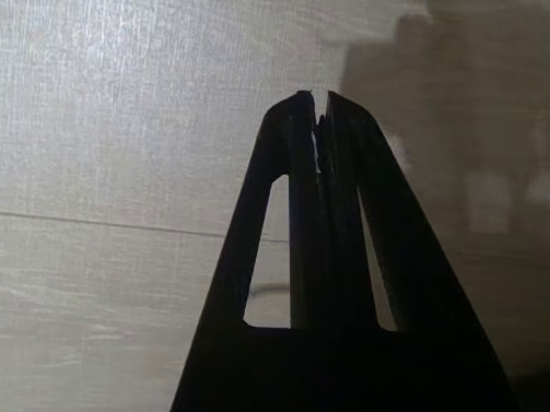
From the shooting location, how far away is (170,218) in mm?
525

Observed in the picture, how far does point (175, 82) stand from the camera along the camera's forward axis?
49.7cm

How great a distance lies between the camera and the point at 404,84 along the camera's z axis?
505mm

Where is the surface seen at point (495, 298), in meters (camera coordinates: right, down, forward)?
(0.168, 0.069, 0.552)

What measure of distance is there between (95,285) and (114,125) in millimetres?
124

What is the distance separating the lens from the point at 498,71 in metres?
0.51

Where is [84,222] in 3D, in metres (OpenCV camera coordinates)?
(-0.141, 0.011, 0.523)

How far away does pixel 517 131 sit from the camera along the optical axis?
0.52 meters

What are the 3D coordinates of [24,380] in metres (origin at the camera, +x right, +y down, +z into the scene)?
(-0.194, 0.134, 0.557)

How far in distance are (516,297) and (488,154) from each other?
0.12m

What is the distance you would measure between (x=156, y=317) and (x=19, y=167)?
15.2cm

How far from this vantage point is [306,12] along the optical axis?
488 millimetres

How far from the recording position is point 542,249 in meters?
0.54

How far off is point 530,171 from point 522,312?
0.11 metres

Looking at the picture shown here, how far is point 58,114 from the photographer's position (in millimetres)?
501

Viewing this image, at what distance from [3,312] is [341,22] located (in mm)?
332

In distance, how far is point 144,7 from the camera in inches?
18.99

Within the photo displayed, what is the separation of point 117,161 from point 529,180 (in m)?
0.30
